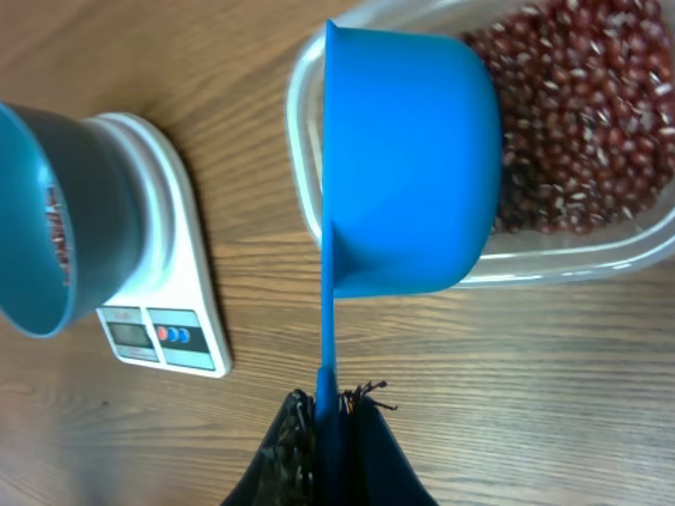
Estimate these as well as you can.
How much distance separates the camera from the point at (639, 250)? -> About 14.7 centimeters
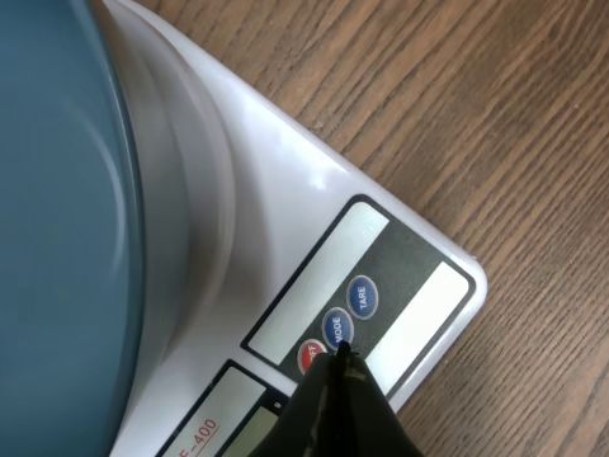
How much distance separates the camera from the point at (229, 72)? -> About 14.2 centimeters
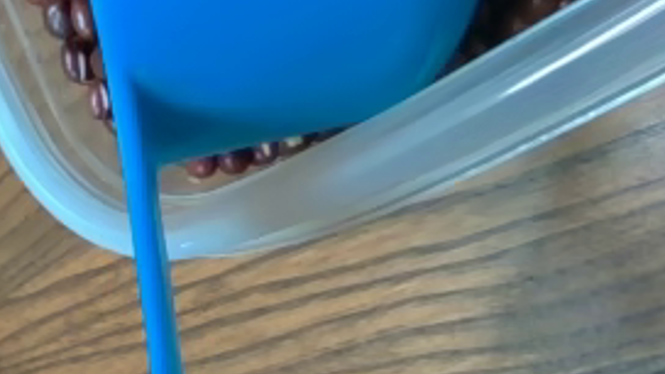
How much distance separates the camera from the point at (597, 270)? -> About 16.4 centimeters
